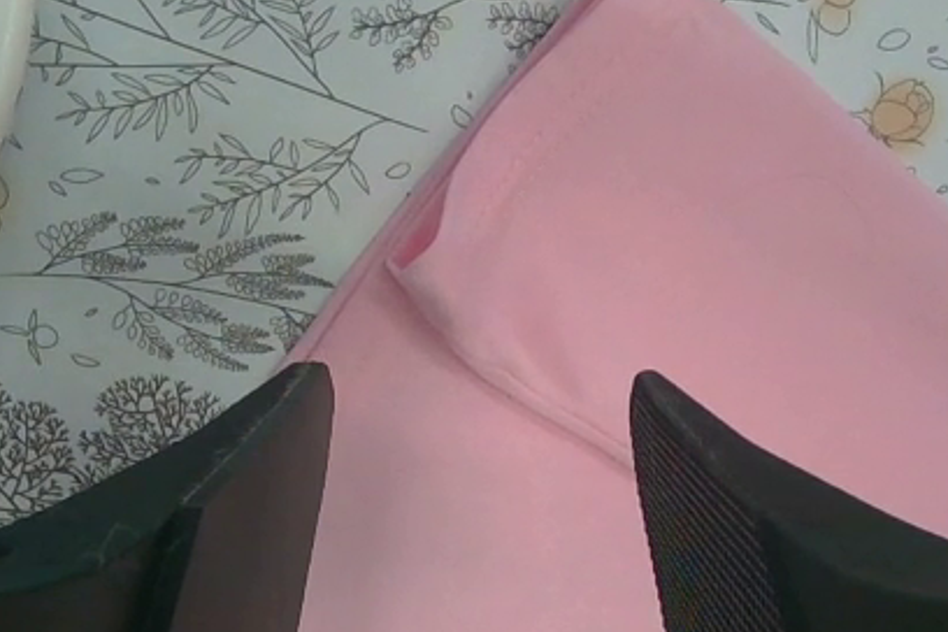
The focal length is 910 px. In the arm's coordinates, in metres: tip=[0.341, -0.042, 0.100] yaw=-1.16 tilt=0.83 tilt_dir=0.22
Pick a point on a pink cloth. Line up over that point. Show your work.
Pink cloth: at (668, 207)
Where the gripper would land: (412, 328)
Offset right in the image ≈ 0.066 m
Offset up in the image ≈ 0.030 m
Image right, in the arm's axes = (cos(yaw), sin(yaw)) = (cos(-1.16), sin(-1.16)) = (0.399, -0.917)
Image up, in the arm's axes = (-sin(yaw), cos(yaw)) = (0.917, 0.399)
Move = offset right × image right + offset up × image up = 0.066 × (0.399, -0.917) + 0.030 × (0.917, 0.399) = (0.054, -0.049) m
Goal = tip + move = (0.341, -0.042) + (0.054, -0.049) = (0.395, -0.091) m
Distance to move = √(0.054² + (-0.049)²) = 0.073 m
Lined up to begin with (within 0.02 m)? 0.073 ≥ 0.02, so no
